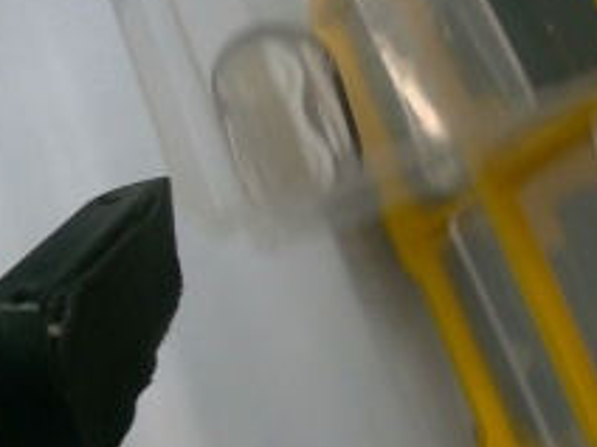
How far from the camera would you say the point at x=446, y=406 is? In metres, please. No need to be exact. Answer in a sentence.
The point at x=446, y=406 lies at roughly 0.31 meters from the camera.
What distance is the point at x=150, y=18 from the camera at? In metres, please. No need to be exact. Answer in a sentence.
The distance between the camera and the point at x=150, y=18 comes out to 0.34 meters.
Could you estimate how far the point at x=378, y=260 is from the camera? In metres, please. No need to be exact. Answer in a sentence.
The point at x=378, y=260 sits 0.32 meters from the camera.
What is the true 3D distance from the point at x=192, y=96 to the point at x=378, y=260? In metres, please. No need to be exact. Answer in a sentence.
The actual distance between the point at x=192, y=96 and the point at x=378, y=260 is close to 0.13 meters.
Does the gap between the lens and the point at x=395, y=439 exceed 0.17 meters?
Yes.
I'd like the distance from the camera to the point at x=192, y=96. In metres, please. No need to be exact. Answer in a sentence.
The depth of the point at x=192, y=96 is 0.33 meters.
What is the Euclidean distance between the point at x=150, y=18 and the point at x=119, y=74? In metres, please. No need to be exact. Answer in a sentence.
Taking depth into account, the point at x=150, y=18 and the point at x=119, y=74 are 0.04 meters apart.
